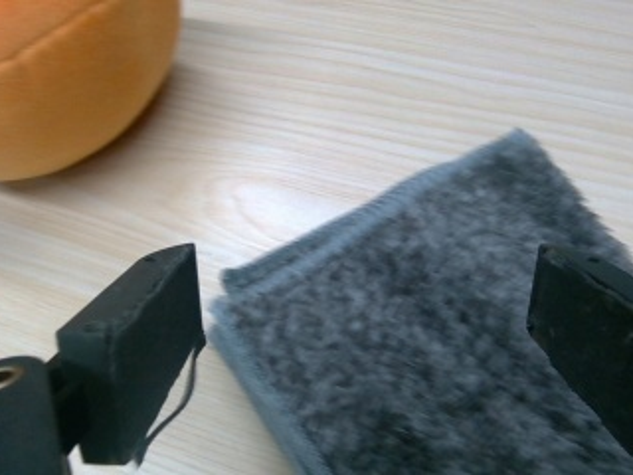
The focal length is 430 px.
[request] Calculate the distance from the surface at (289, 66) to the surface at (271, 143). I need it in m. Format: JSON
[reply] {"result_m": 0.060}
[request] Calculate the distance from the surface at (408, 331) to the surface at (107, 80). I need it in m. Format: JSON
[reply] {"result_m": 0.156}
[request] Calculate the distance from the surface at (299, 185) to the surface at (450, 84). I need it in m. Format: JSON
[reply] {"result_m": 0.108}
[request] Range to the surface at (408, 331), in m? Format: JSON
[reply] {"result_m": 0.152}
